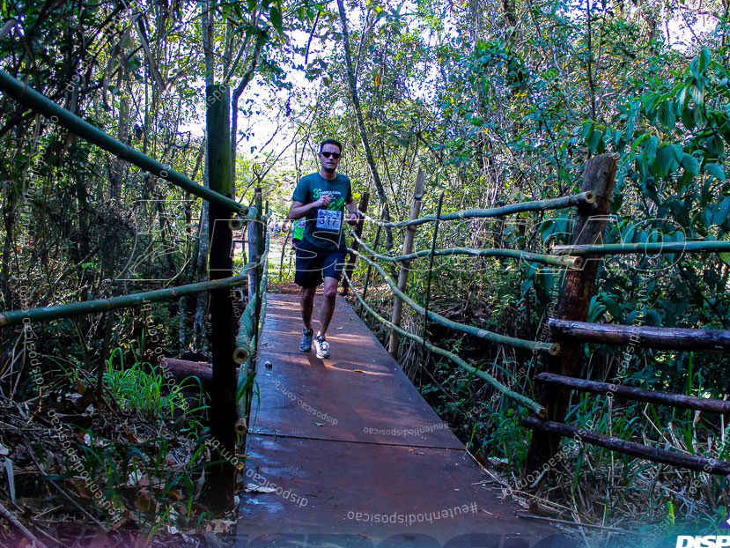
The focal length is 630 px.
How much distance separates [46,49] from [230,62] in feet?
14.9

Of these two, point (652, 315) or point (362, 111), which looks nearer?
point (652, 315)

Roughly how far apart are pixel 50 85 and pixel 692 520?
2872mm

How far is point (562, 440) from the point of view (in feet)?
7.46

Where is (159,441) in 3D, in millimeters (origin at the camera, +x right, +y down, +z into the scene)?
(-663, 543, 2082)

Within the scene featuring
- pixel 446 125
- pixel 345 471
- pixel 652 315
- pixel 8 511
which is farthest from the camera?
pixel 446 125

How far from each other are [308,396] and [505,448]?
42.9 inches

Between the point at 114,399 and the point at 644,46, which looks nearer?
the point at 114,399

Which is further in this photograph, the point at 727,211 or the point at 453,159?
the point at 453,159

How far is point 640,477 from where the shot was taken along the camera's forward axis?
2.15m

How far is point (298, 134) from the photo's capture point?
1109 centimetres

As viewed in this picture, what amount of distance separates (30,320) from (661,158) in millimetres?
2368

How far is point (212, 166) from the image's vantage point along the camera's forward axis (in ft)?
5.36

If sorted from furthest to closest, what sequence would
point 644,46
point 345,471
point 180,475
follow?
point 644,46 → point 345,471 → point 180,475

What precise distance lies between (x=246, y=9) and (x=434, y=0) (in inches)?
193

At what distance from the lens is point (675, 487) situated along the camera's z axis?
2092 mm

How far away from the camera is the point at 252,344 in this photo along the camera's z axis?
2.24 m

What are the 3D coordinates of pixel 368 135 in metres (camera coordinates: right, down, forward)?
(0.05, -1.87, 8.53)

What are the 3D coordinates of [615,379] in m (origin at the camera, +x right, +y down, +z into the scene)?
(1.25, 0.53, 3.10)

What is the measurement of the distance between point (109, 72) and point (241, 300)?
2.24m

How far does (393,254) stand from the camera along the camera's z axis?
6.36m

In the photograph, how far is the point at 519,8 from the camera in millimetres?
6777

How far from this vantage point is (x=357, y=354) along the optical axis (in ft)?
14.0
